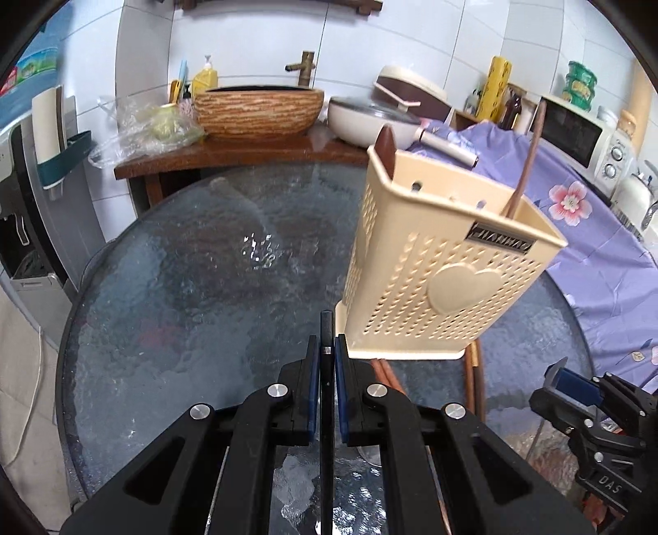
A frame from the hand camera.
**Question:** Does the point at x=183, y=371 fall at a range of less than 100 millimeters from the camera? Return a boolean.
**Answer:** False

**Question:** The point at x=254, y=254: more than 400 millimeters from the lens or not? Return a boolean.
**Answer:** False

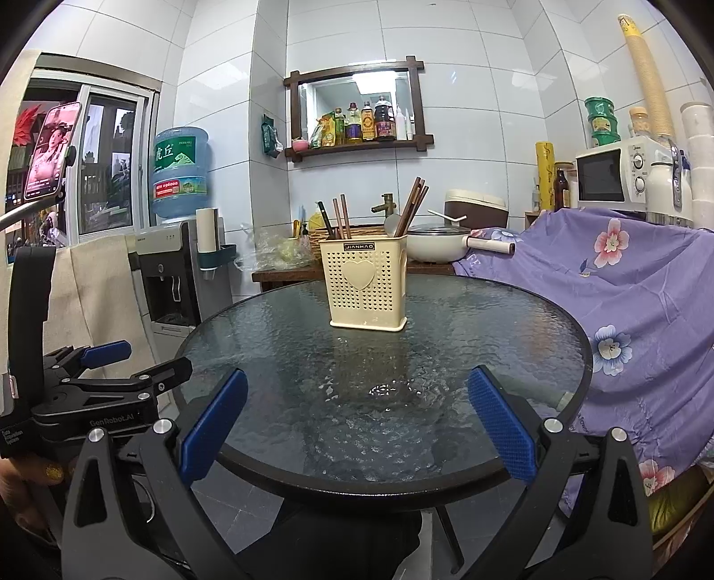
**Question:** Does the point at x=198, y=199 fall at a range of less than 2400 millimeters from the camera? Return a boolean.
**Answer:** True

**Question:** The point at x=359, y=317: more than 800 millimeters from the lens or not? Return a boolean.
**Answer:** False

